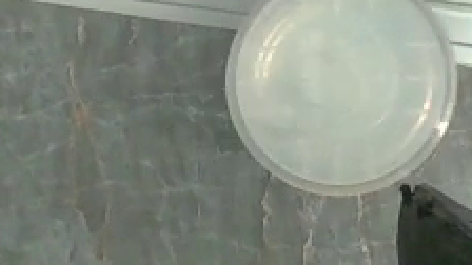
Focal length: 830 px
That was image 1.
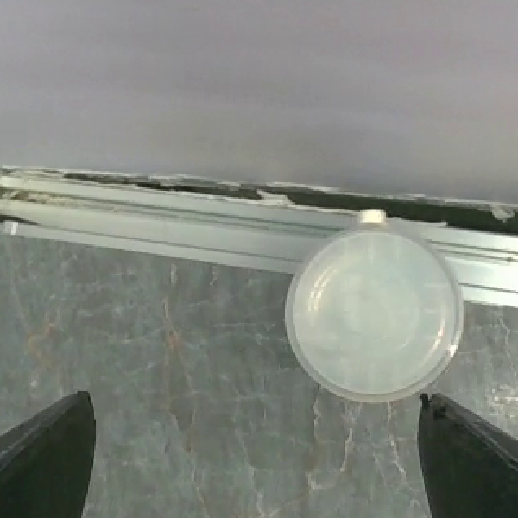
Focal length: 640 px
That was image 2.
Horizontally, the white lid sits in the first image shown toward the right.
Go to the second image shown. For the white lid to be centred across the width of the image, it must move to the left.
